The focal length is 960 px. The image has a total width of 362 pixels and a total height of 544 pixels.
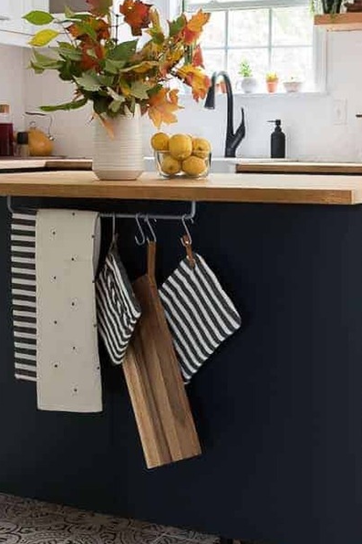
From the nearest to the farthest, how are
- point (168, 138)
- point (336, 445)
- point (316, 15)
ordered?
point (336, 445) < point (168, 138) < point (316, 15)

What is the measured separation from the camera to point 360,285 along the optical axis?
212 centimetres

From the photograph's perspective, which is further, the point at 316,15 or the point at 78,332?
the point at 316,15

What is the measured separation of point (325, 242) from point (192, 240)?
34 centimetres

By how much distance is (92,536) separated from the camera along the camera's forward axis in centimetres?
261

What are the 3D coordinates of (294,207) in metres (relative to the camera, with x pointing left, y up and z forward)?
(-0.26, 0.15, 2.19)

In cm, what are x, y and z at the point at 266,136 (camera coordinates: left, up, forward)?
(-45, 71, 504)

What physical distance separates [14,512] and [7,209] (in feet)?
2.89

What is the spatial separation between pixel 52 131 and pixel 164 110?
3111 mm

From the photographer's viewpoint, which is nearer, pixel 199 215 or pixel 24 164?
pixel 199 215

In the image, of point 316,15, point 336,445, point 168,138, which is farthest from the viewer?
point 316,15

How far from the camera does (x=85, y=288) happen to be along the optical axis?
2392mm

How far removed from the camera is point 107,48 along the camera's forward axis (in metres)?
2.49

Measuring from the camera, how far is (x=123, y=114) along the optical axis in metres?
2.59

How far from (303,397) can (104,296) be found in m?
0.55

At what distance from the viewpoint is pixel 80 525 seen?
8.82 feet

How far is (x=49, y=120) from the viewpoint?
5.56 metres

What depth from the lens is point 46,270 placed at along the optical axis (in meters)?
2.43

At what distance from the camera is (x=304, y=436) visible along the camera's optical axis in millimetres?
2234

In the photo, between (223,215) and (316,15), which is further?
(316,15)

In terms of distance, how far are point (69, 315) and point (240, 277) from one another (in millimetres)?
454

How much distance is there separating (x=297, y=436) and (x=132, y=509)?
52 cm

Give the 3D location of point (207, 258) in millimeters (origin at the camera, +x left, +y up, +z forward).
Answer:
(-64, 32, 2309)
